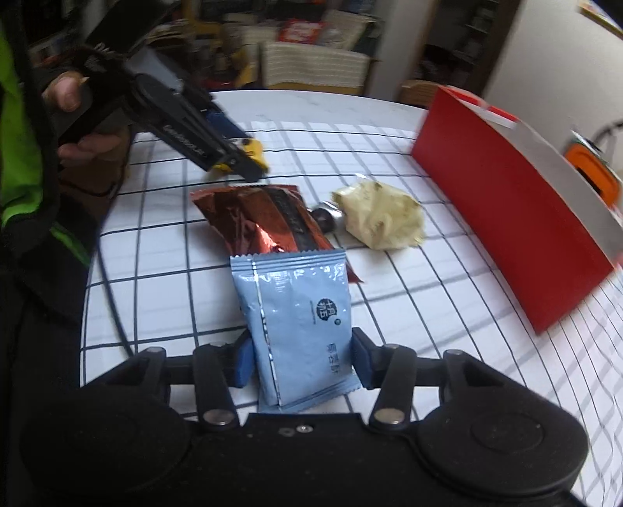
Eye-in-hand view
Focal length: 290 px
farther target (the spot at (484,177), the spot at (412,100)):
The spot at (412,100)
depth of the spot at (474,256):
10.2 inches
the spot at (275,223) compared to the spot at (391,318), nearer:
The spot at (275,223)
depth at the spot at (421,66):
107.1 inches
